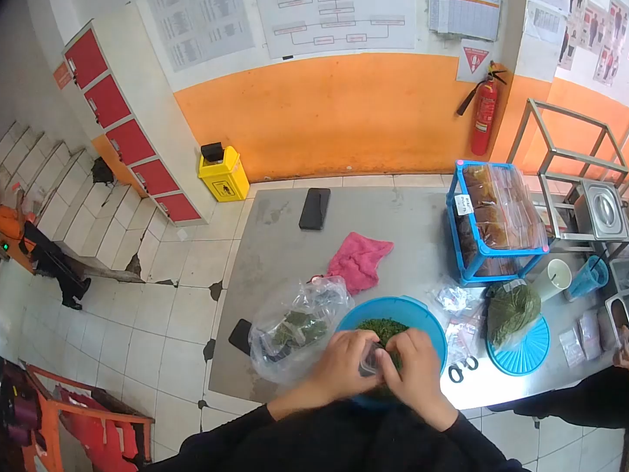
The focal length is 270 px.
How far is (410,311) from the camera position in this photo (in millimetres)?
467

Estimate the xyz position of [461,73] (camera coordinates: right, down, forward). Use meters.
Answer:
(0.860, -0.990, 1.198)

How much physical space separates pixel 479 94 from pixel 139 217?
2.738 m

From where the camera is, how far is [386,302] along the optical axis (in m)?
0.484

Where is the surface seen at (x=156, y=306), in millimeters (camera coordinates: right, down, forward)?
(-1216, 532, 1726)

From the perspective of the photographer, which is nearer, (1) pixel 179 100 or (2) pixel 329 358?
(2) pixel 329 358

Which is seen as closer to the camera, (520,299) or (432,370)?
(432,370)

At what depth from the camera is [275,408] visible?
1.111 feet

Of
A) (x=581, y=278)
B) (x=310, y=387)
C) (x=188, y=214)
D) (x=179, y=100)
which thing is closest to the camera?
(x=310, y=387)

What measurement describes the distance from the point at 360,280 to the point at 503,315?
380 millimetres

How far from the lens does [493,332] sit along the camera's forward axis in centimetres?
49.6

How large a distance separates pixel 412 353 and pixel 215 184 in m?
1.946

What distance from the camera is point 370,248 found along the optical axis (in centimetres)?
73.6

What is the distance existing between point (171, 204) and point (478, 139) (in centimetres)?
232.0

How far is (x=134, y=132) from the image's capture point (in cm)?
122.9

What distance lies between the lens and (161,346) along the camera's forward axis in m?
1.542

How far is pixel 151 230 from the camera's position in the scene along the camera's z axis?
194.3 cm

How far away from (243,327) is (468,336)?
59.2cm

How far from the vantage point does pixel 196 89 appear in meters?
1.484

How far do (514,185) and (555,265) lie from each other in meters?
0.246

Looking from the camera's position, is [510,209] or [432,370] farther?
[510,209]

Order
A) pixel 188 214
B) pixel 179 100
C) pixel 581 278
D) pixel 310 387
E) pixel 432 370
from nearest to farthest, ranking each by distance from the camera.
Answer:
pixel 432 370 → pixel 310 387 → pixel 581 278 → pixel 179 100 → pixel 188 214

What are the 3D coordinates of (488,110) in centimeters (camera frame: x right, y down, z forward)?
(107.1, -79.4, 126.6)
